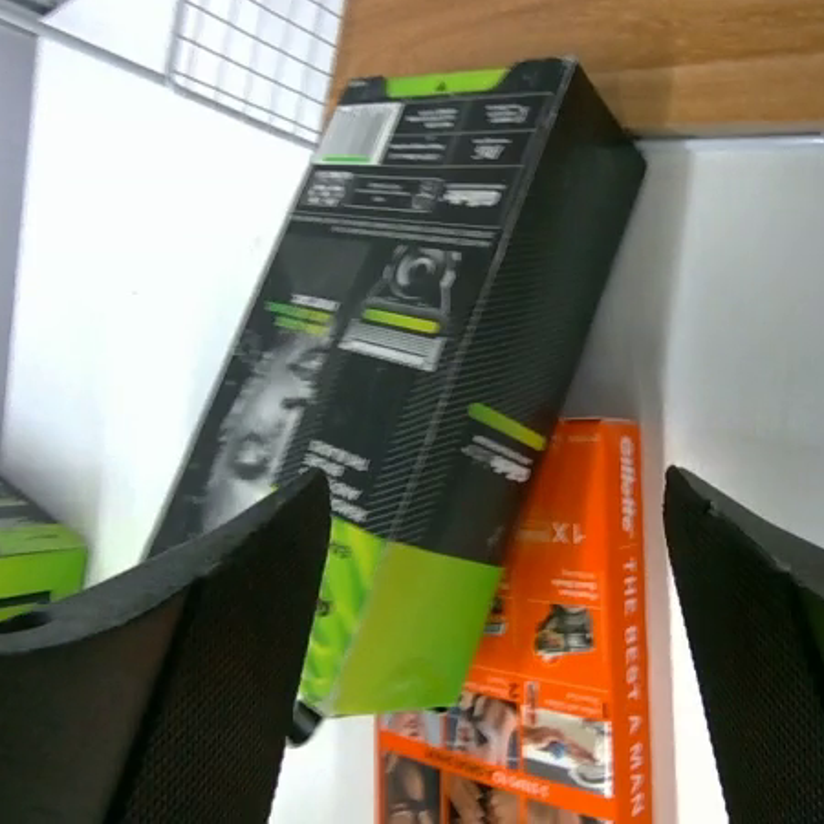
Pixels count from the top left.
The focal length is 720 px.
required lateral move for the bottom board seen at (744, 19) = Right
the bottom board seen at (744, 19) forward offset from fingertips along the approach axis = 0.132 m
